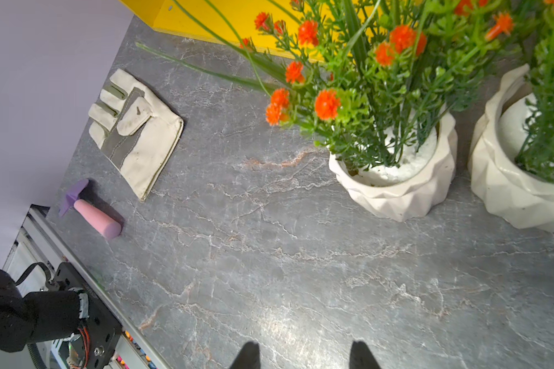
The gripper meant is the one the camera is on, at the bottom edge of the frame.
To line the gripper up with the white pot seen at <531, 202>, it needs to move 5 inches right.
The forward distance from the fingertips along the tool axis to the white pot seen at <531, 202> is 3 inches.
